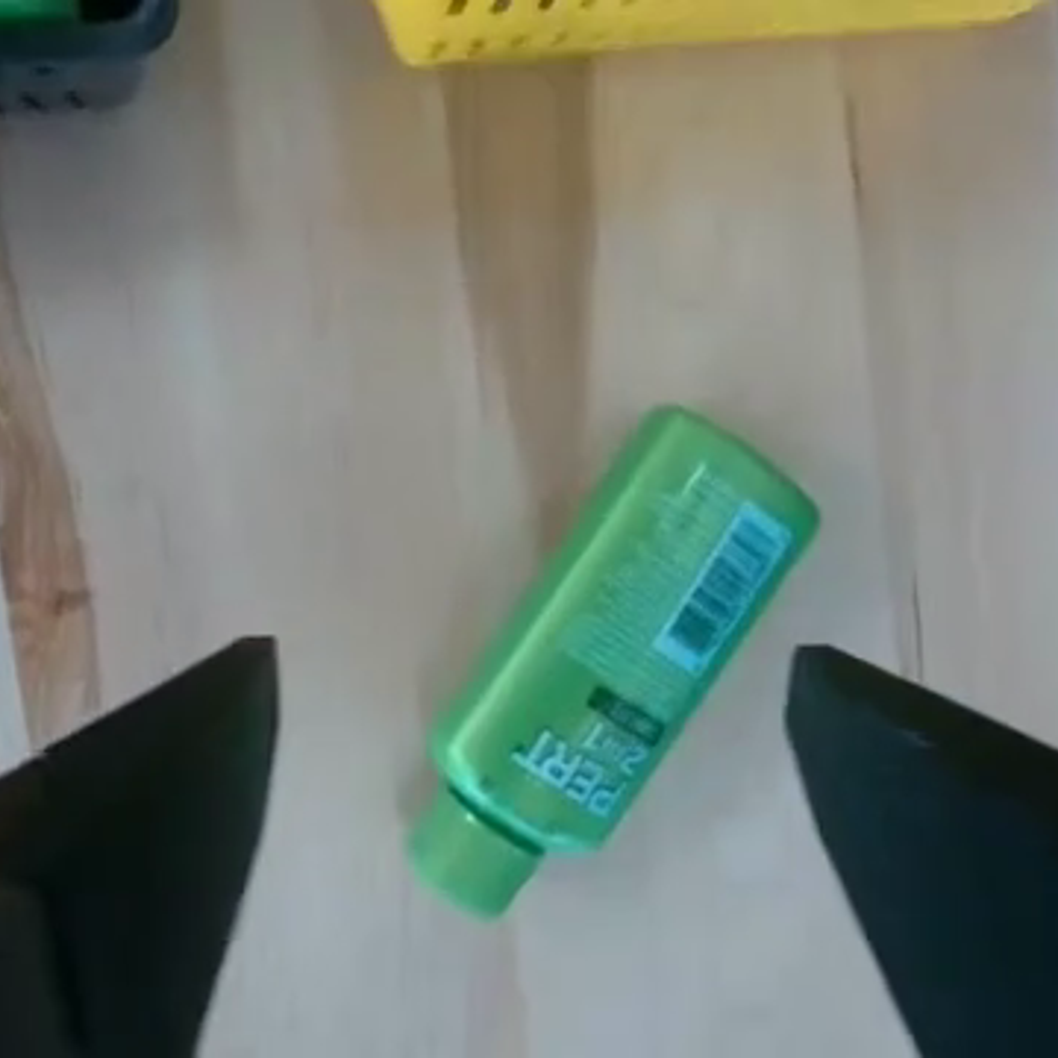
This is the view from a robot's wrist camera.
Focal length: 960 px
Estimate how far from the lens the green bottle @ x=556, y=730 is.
17.5 cm
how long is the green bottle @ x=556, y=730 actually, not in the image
10.4 cm
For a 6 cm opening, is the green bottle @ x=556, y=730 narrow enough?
Yes
